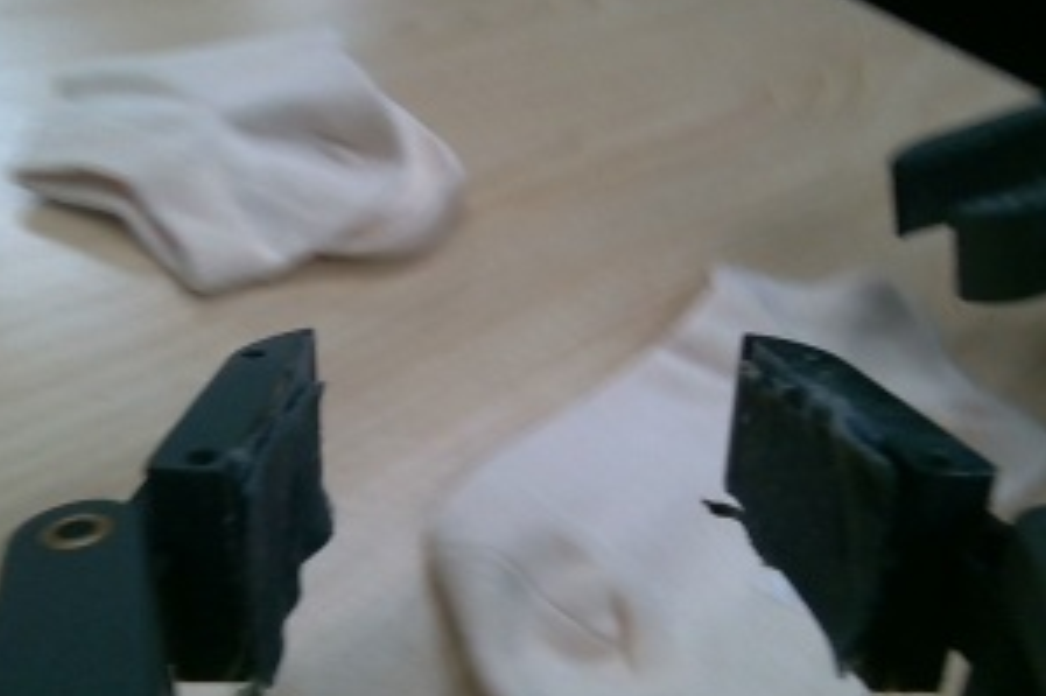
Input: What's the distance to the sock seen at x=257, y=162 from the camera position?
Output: 0.195 metres
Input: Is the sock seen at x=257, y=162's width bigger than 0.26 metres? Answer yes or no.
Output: No
